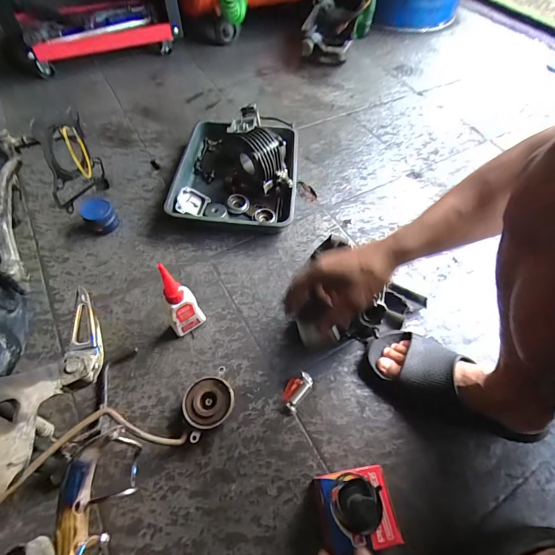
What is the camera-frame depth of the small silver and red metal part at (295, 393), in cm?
52.1
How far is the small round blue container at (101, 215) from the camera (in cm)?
69.7
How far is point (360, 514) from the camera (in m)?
0.37
